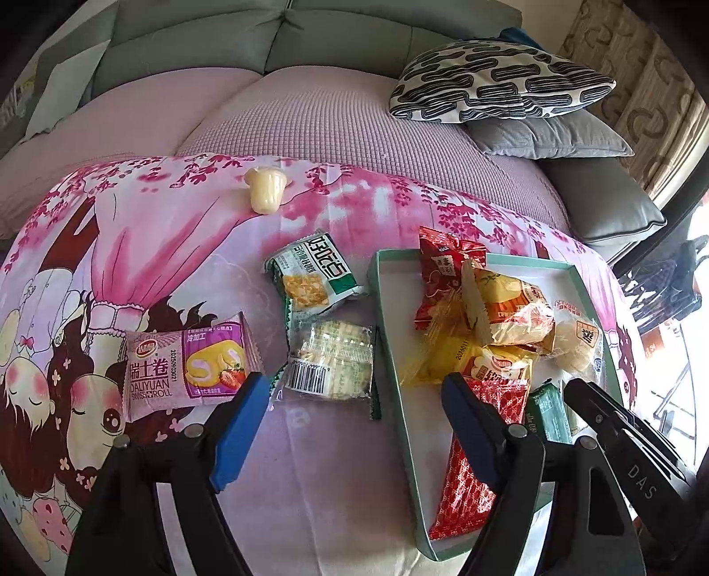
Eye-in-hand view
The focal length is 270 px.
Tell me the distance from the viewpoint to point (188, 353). 13.7 cm
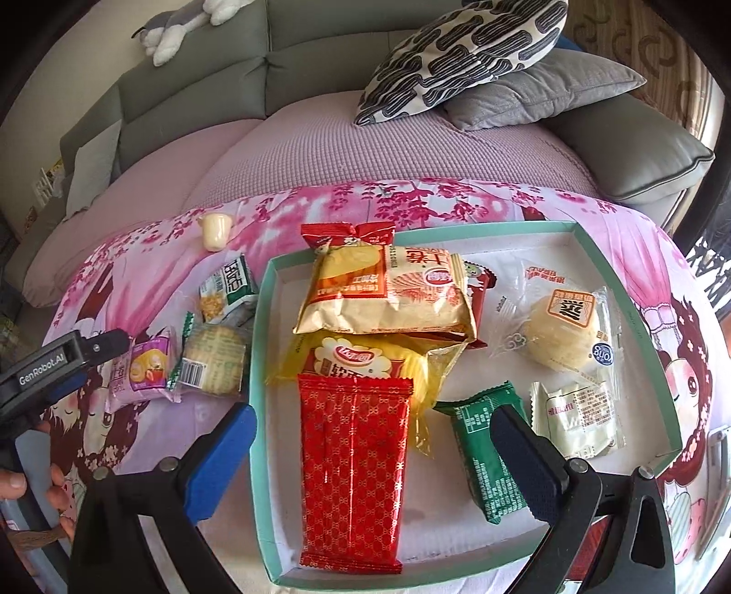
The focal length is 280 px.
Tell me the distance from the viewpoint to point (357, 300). 13.7 cm
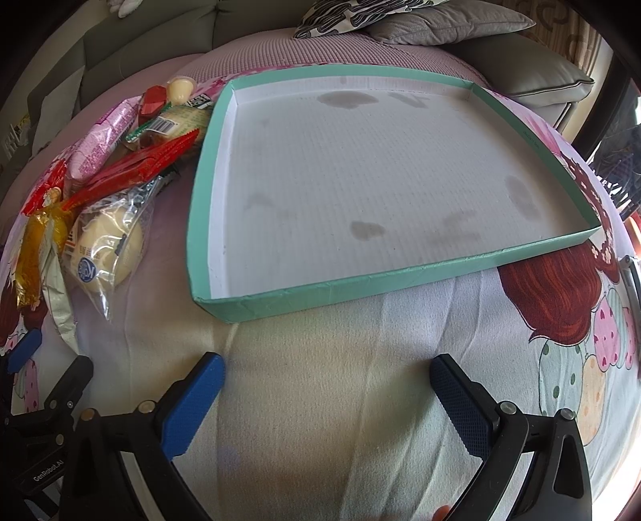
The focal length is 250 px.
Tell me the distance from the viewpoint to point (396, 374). 9.9 cm
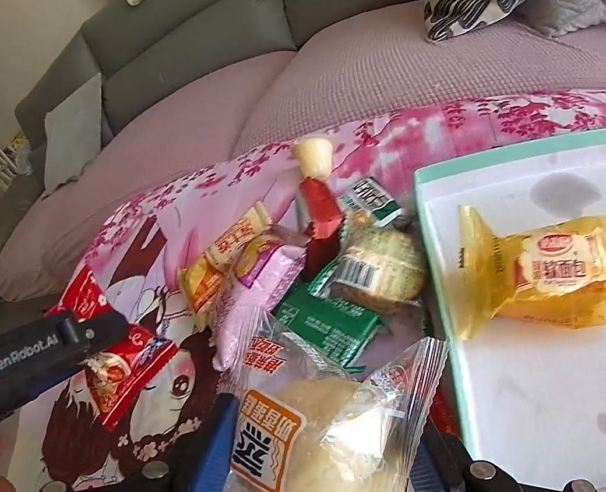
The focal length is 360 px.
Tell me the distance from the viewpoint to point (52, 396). 33.2 cm
